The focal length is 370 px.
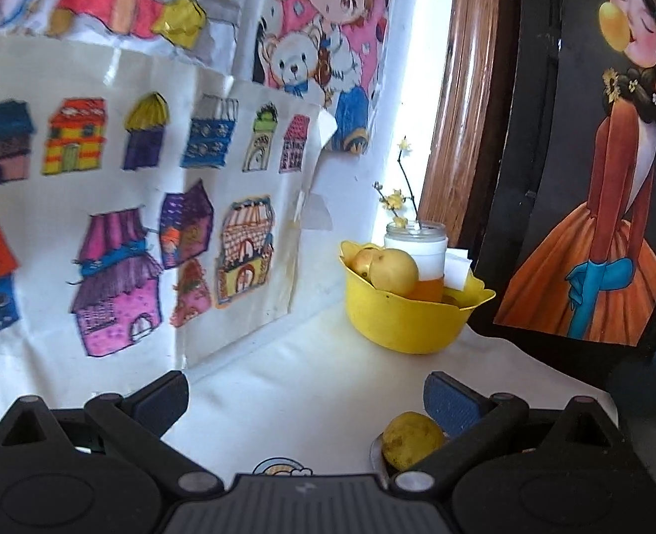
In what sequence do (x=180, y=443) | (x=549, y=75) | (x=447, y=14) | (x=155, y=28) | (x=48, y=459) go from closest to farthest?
(x=48, y=459)
(x=155, y=28)
(x=180, y=443)
(x=447, y=14)
(x=549, y=75)

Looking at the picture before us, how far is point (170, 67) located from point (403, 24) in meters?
0.43

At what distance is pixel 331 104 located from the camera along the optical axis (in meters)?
0.40

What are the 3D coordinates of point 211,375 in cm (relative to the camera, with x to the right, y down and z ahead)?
(-12.1, 11.3, 36.0)

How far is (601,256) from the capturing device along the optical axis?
744mm

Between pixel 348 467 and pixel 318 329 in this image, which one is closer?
pixel 348 467

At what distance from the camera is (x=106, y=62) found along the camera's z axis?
0.544 feet

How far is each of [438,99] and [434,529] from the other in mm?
583

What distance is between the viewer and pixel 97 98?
173mm

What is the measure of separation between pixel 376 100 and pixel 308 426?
42.8 cm

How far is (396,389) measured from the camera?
401 millimetres

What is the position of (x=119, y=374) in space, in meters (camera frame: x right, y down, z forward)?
(-0.166, 0.085, 0.252)

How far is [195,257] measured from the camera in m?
0.30

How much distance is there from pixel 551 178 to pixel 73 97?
0.83 m

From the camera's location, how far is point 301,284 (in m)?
0.48

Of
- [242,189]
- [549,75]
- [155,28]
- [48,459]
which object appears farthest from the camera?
[549,75]

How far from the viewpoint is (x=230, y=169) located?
306mm

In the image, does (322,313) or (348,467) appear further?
(322,313)

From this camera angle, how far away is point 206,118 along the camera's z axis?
0.26 metres

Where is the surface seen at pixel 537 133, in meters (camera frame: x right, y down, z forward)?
(0.447, -0.285, 0.658)

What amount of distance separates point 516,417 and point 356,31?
1.461ft

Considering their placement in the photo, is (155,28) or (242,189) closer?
(155,28)

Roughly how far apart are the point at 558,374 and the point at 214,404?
1.629 ft
